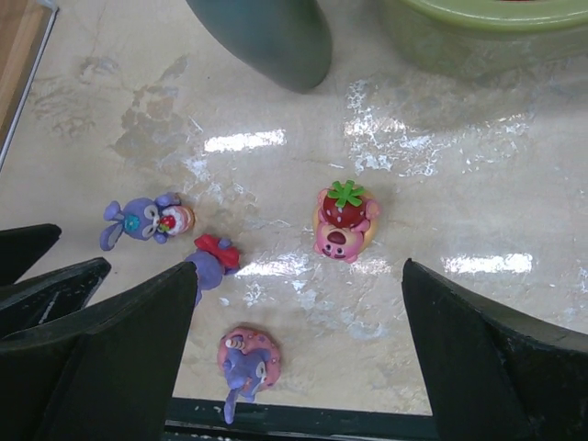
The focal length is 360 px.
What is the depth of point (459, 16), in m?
0.12
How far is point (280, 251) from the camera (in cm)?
33.0
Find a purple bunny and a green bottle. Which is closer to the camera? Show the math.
Purple bunny: pixel (162, 218), depth ≈ 32.0 cm
Green bottle: pixel (280, 37), depth ≈ 19.9 cm
Compare the depths: 19.9 < 32.0
Closer: green bottle
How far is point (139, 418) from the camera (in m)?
0.10
